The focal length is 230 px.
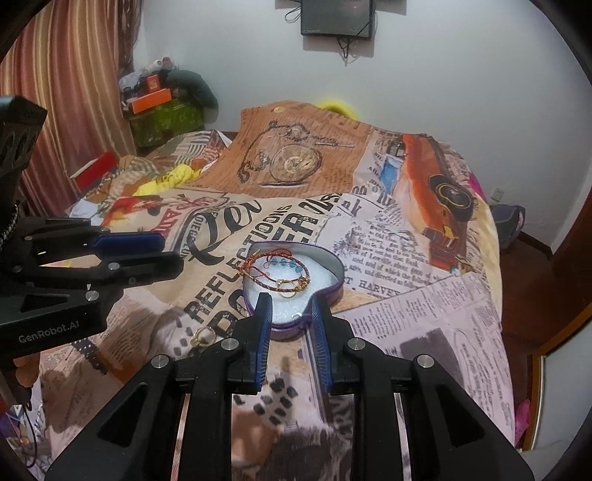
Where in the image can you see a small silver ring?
(297, 315)

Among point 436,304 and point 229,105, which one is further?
point 229,105

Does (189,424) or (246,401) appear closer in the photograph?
(189,424)

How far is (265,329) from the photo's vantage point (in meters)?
0.091

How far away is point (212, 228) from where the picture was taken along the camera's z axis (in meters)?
0.328

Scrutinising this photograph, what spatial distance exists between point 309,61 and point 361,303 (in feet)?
4.666

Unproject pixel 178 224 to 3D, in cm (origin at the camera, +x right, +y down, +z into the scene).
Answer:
(-16.3, -2.9, 31.0)

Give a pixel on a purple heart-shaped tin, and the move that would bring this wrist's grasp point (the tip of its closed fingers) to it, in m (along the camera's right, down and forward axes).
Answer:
[335, 287], offset (0.043, 0.003, 0.079)

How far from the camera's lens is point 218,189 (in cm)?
53.5

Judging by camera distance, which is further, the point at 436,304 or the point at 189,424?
the point at 436,304

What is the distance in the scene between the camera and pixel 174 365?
6.5 centimetres

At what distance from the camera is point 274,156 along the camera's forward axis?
561 mm

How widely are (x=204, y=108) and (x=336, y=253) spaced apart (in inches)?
69.96

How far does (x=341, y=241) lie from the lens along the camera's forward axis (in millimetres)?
283

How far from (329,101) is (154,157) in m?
1.061

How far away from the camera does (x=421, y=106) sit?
0.974m

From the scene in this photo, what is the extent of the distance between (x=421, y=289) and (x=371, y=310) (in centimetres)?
7.1

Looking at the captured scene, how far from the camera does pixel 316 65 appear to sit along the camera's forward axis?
3.446ft

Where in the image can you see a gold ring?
(202, 336)

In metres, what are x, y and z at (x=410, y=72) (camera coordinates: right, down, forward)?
(0.677, -0.951, 0.858)
